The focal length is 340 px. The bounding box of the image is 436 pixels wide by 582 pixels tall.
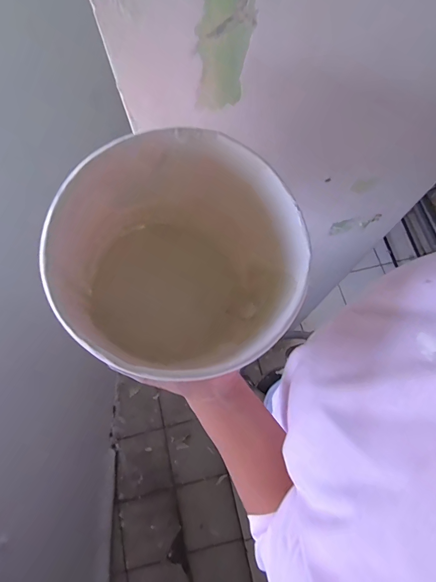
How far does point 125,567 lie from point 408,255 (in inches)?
92.35

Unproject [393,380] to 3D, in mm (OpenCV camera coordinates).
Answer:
(114, 58, 218)

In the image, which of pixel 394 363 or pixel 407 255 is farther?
pixel 407 255

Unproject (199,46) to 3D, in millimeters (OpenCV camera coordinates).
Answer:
(-14, -184, 253)

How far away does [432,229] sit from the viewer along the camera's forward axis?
7.078ft

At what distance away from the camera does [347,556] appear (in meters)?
0.198

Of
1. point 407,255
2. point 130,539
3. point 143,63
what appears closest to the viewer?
point 143,63

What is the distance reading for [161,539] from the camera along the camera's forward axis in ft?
5.604

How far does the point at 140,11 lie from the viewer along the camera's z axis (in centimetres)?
22.3

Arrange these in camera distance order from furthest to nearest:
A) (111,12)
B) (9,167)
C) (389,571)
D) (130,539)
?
1. (130,539)
2. (9,167)
3. (111,12)
4. (389,571)

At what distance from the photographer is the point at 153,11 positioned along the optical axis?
0.224 m

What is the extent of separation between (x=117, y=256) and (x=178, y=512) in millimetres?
1905

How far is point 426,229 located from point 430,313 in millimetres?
2313

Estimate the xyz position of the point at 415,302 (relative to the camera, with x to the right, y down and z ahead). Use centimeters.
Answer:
(14.4, 0.9, 24.5)

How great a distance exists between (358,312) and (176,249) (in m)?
0.184

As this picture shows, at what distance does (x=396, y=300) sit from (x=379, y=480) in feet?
0.415

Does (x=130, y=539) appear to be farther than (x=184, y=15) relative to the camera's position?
Yes

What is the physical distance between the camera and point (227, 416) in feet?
1.114

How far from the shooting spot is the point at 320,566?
210 millimetres

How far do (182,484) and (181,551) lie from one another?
301 mm

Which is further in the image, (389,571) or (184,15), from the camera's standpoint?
(184,15)

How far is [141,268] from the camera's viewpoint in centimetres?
33.2

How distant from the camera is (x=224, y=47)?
0.841ft
